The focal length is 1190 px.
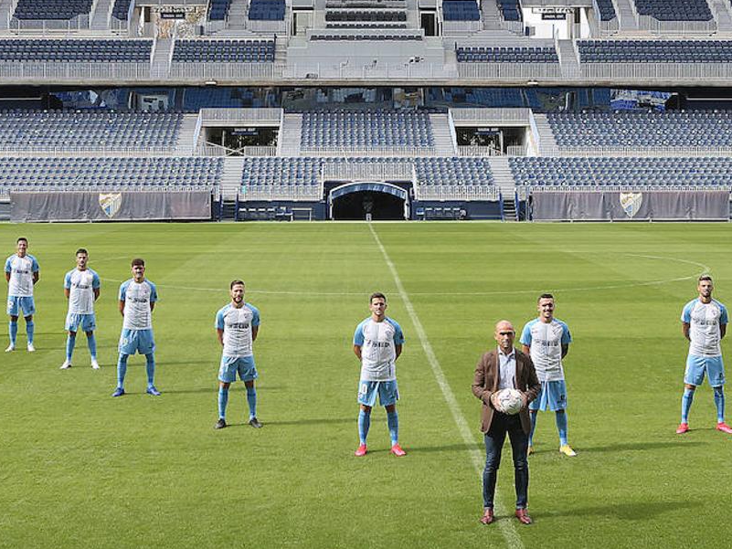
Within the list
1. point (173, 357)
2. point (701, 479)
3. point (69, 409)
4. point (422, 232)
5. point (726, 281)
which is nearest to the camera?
point (701, 479)

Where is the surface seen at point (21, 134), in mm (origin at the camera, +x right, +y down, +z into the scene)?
(-19807, -8046, 69958)

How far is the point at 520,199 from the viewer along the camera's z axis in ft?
203

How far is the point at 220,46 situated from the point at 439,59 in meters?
13.5

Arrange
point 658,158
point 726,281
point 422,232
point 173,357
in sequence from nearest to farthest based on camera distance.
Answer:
point 173,357, point 726,281, point 422,232, point 658,158

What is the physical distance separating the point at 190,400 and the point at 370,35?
59.8 m

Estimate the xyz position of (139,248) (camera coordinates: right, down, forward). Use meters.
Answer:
(-7.90, -0.92, 42.06)

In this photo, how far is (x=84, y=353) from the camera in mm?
19690

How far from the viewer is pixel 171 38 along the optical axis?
7478 cm

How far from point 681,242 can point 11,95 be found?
47181mm

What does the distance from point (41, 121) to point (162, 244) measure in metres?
31.1

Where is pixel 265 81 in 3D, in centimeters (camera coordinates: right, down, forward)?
(-593, -1142, 7107)

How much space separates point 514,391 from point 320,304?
621 inches

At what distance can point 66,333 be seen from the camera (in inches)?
854

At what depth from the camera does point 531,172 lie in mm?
65042

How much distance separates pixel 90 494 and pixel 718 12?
7313cm

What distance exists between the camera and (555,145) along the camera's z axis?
68588 mm

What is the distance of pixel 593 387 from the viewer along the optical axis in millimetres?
16319

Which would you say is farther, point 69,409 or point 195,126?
point 195,126

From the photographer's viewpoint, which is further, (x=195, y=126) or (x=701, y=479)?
(x=195, y=126)

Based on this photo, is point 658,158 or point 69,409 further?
point 658,158

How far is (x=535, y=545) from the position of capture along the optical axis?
954 cm

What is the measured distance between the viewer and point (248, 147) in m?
70.2
